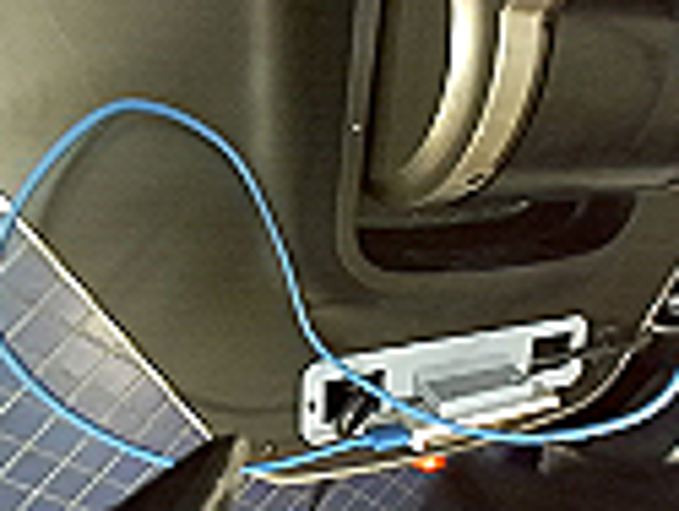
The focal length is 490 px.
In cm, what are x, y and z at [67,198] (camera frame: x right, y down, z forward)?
(-11.4, -2.4, 19.7)

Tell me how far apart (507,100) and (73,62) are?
16.9 cm

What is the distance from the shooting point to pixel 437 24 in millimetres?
181

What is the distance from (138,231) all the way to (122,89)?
6.1cm

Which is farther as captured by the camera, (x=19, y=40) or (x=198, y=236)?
(x=198, y=236)

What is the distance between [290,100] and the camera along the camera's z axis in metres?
0.226

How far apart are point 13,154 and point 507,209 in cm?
30.0

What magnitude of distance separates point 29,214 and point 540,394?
30.3cm

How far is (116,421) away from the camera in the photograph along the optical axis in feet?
1.989

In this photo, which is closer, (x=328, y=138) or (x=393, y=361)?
(x=328, y=138)

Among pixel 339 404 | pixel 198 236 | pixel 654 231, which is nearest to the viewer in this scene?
pixel 198 236

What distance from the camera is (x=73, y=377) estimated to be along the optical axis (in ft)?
1.839

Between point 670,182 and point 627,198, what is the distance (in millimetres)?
70

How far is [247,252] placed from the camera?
0.239 metres

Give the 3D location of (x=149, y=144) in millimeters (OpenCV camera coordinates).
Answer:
(-83, -49, 207)

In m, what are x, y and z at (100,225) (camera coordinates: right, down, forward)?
(-0.104, -0.013, 0.205)

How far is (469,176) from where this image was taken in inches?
7.66

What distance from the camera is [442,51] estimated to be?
0.179 m

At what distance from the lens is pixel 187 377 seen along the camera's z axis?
241 millimetres

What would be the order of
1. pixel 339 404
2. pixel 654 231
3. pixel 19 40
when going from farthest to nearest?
pixel 654 231 > pixel 339 404 > pixel 19 40

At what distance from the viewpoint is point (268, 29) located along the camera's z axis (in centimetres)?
22.1

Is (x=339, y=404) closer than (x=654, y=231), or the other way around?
(x=339, y=404)

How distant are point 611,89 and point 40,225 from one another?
23.1 centimetres
